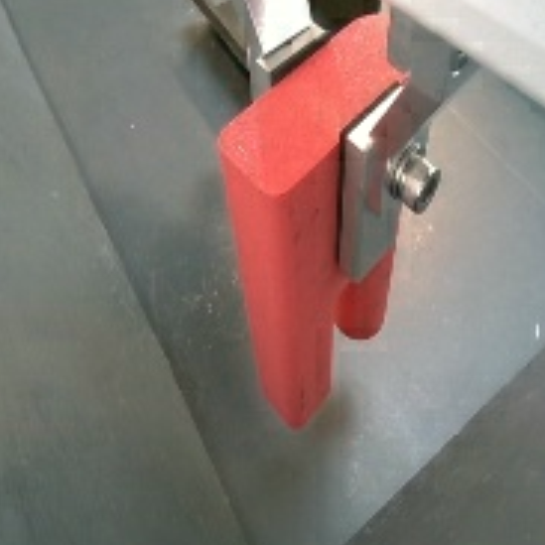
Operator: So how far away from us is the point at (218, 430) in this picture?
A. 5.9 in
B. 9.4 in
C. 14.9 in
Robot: B
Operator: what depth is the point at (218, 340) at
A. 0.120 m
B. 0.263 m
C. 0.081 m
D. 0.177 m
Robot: B
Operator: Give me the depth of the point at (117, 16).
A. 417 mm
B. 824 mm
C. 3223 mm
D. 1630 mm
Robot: A
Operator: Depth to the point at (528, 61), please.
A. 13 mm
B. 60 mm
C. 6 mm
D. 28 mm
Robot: B
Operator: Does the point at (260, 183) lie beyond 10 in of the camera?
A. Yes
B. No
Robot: B
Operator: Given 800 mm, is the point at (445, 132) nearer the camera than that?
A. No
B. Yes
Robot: B
